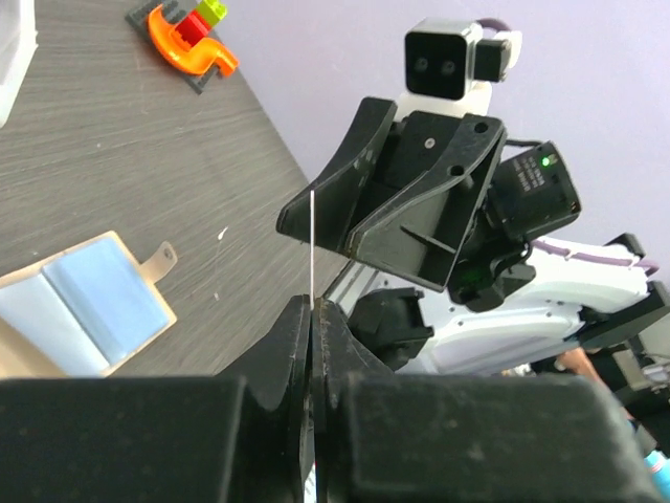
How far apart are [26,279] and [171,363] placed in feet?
0.452

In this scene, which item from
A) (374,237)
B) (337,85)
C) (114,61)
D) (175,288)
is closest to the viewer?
(374,237)

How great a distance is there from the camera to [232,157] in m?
0.631

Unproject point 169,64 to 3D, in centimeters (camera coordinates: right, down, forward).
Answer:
(-22.4, -25.2, 59.9)

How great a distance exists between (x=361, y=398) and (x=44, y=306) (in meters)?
0.364

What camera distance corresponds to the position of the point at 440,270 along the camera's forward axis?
25.0 cm

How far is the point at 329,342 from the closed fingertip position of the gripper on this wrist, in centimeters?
4.7

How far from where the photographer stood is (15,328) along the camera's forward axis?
30.1 centimetres

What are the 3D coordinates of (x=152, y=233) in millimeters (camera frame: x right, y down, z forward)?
(-185, -19, 450)

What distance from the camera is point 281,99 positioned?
0.785m

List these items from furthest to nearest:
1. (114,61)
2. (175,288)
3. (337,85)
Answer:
(337,85) → (114,61) → (175,288)

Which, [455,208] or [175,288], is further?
[175,288]

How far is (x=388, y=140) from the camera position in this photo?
28.1cm

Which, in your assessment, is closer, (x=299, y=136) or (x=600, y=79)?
(x=600, y=79)

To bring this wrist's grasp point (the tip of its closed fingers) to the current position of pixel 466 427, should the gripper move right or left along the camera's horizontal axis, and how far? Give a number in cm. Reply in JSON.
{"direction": "right", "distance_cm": 1.8}

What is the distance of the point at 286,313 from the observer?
0.126 m

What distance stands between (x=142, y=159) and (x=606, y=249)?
0.498m

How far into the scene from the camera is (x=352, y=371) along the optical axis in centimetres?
8.4

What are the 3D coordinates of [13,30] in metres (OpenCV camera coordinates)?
(-0.249, -0.171, 0.337)

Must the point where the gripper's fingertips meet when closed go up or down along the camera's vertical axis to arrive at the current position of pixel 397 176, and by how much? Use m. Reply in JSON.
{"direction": "up", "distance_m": 0.064}

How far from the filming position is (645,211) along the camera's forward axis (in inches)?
26.75

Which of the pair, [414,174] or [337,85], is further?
[337,85]

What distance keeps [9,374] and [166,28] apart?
0.470m

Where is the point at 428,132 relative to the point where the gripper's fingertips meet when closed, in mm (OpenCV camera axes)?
(65, -90, 123)

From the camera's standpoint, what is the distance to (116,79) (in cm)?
50.4

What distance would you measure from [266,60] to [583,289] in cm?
60.5

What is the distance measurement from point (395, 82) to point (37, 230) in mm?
558
